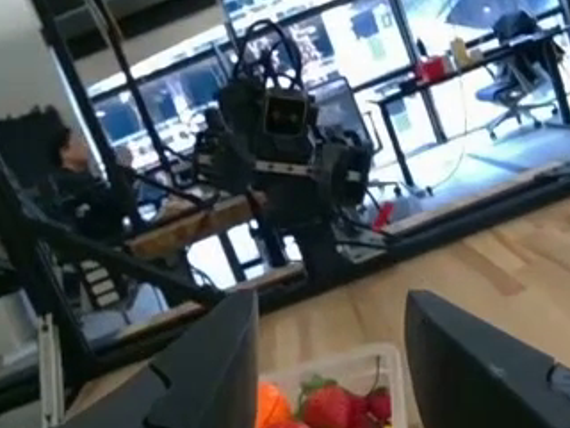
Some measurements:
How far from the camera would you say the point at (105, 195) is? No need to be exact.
2.1m
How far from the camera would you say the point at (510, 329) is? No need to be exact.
0.5m
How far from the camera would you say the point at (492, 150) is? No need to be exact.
4.2m
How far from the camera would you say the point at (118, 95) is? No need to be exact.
3.8m
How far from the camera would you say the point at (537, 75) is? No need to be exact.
4.1m
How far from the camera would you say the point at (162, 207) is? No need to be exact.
2.1m
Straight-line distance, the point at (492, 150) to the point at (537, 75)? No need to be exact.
0.6m
